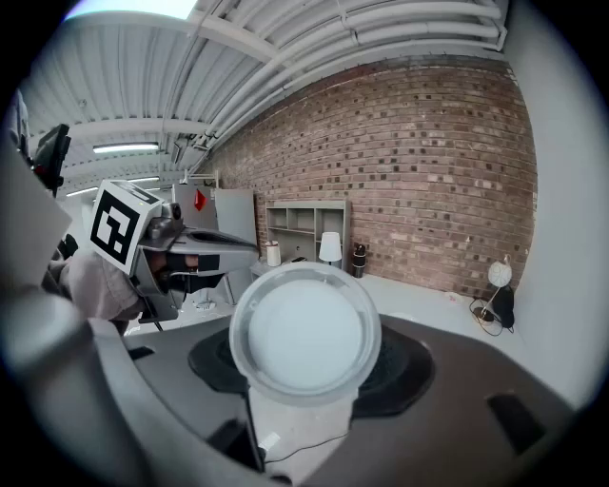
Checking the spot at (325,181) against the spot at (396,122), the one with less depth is the spot at (396,122).
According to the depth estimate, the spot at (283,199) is one thousand five hundred three millimetres from the camera.
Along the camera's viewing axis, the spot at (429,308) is six hundred sixty millimetres out.
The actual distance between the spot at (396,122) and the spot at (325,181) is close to six hundred ninety-eight millimetres.
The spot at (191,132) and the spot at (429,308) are three thousand five hundred sixty-two millimetres apart.
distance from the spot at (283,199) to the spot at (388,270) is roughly one thousand two hundred twenty-five millimetres
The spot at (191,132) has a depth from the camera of one thousand six hundred nineteen millimetres.
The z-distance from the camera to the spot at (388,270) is one thousand ten millimetres.
